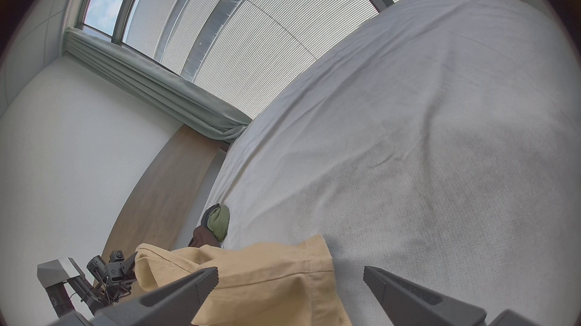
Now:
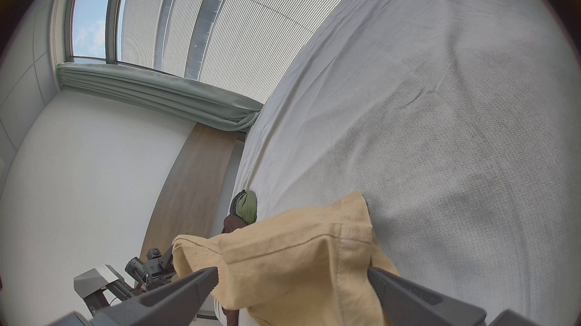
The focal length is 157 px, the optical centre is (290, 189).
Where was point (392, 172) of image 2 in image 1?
[350, 223]
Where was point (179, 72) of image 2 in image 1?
[177, 67]
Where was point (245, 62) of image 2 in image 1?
[243, 75]
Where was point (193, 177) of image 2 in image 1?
[169, 179]
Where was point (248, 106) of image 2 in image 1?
[237, 118]
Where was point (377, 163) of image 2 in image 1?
[340, 212]
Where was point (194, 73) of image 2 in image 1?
[191, 71]
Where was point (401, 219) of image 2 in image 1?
[350, 264]
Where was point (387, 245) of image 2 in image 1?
[337, 283]
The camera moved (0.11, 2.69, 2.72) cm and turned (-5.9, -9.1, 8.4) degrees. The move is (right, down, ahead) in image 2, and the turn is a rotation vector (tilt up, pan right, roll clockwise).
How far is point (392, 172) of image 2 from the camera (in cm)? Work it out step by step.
Same point in image 1: (350, 223)
Lens distortion: too large to triangulate
Estimated depth ≈ 14.1 cm
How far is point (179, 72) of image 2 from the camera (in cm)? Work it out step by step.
Same point in image 1: (177, 67)
Lens distortion: too large to triangulate
Estimated depth ≈ 89.5 cm
